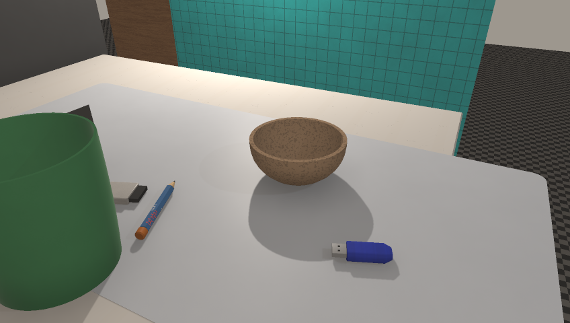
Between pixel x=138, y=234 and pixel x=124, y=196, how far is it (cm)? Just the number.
6
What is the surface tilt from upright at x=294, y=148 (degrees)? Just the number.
44
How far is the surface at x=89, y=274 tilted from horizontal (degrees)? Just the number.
85
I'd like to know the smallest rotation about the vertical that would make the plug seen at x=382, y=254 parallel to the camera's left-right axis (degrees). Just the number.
5
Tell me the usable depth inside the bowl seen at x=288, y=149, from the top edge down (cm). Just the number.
4
